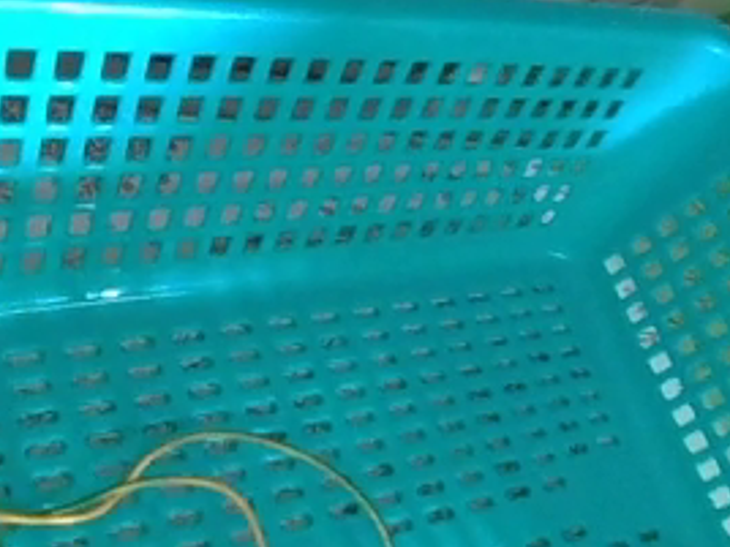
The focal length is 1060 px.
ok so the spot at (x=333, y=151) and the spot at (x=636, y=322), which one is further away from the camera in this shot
spot at (x=636, y=322)

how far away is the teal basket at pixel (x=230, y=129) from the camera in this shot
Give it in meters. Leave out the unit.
0.298

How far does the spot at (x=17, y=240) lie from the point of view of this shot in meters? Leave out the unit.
0.300

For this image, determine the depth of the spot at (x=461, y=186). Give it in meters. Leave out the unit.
0.357

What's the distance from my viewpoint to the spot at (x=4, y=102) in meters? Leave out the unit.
0.264

